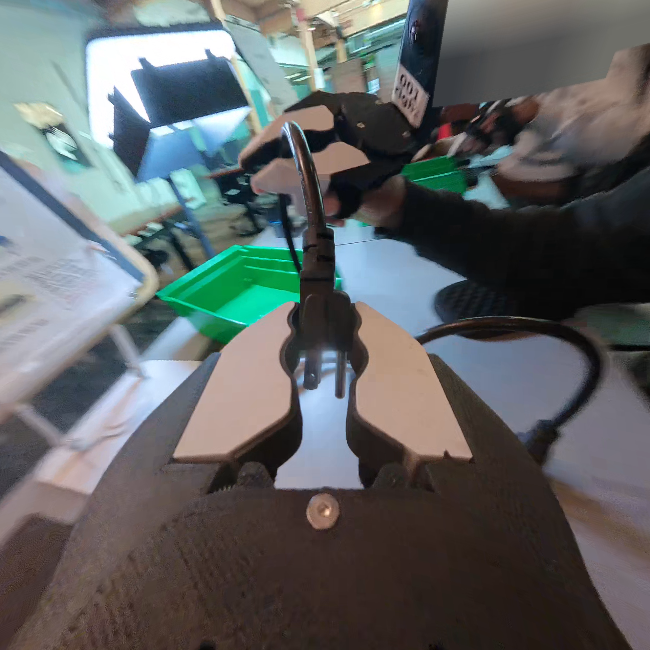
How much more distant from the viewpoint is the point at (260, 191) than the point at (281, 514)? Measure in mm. 156 mm
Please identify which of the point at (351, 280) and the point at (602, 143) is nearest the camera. the point at (351, 280)
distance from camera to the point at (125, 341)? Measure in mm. 444 mm
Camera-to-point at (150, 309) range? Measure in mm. 2440 mm
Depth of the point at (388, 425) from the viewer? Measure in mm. 70 mm
